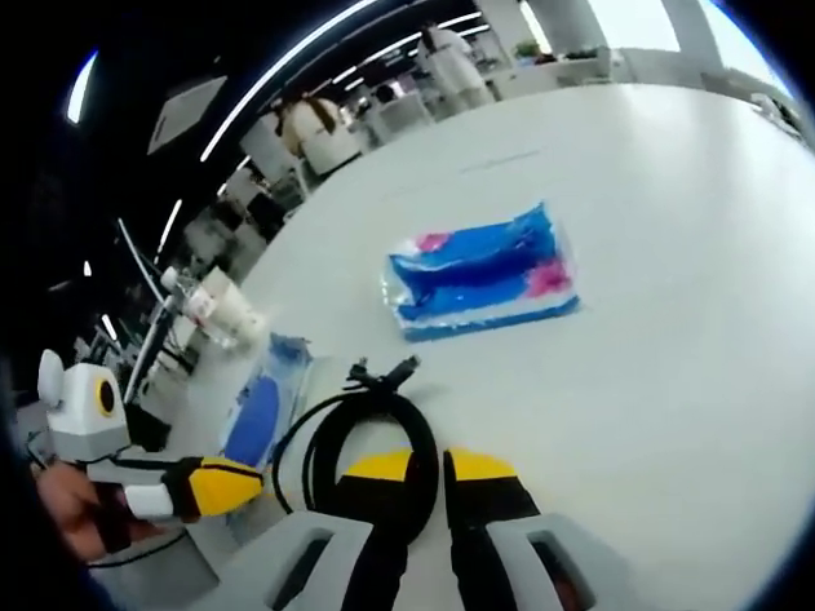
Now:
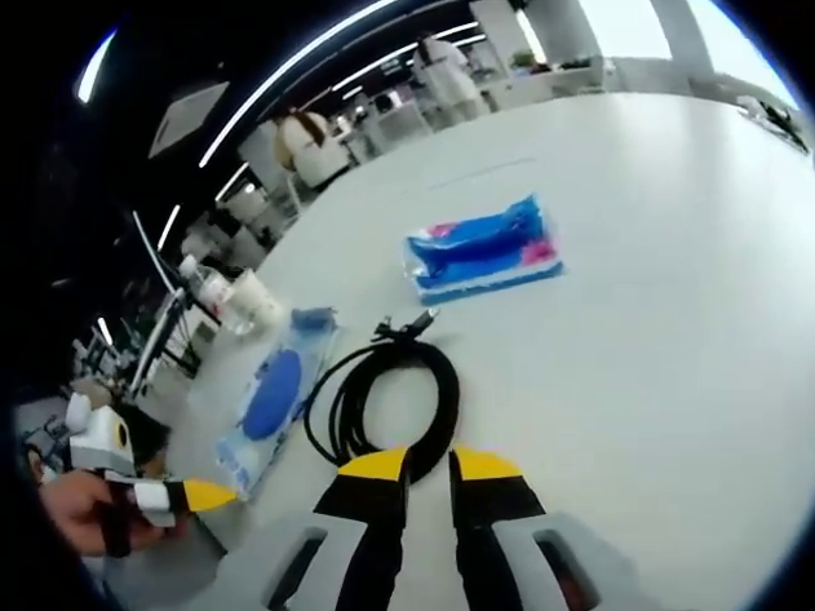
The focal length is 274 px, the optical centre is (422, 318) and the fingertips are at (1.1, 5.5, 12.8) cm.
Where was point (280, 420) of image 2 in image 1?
[258, 458]
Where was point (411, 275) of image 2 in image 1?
[392, 303]
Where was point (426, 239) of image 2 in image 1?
[413, 257]
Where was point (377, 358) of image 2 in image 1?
[350, 409]
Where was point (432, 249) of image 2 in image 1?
[417, 271]
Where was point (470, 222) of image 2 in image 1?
[468, 233]
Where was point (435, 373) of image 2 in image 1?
[409, 434]
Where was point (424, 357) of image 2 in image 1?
[398, 414]
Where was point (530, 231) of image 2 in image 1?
[539, 251]
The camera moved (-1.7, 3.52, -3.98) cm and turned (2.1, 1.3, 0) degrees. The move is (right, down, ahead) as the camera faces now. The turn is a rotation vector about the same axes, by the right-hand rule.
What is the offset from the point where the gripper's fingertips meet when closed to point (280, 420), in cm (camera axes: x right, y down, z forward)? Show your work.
Match in image 1: (258, 458)
Lens distortion: too large to triangulate
Depth by eye ≈ 22.2 cm
Right of the camera ≈ -13.4 cm
Down from the camera ≈ 9.6 cm
Offset = (right, down, depth) − fingertips = (-13.4, 9.6, 22.2) − (1.1, 5.5, 12.8) = (-14.5, 4.1, 9.4) cm
Between the fingers? no
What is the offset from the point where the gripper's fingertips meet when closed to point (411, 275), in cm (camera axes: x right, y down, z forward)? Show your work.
Match in image 1: (392, 303)
Lens distortion: small
With the camera's turn undone = (392, 303) rotated by (-2.1, -1.3, 0) degrees = (386, 313)
Disparity in y = 313 − 275 = 38 px
Pixels from centre = 313 − 318 = -5 px
Depth = (focal length × move down − pixels from centre × move ahead) / disparity = (274 × 3.52 − (-5) × (-3.98)) / 38 = (964.48 − 19.9) / 38 = 944.58 / 38 = 24.9 cm
Right of the camera = (x − centre x) × depth / focal length = (411 − 422) × 24.9 / 274 = -1.0 cm
Down from the camera = (y − centre y) × depth / focal length = (275 − 318) × 24.9 / 274 = -3.9 cm
Offset = (right, down, depth) − fingertips = (-1.0, -3.9, 24.9) − (1.1, 5.5, 12.8) = (-2.1, -9.4, 12.1) cm
Between the fingers? no
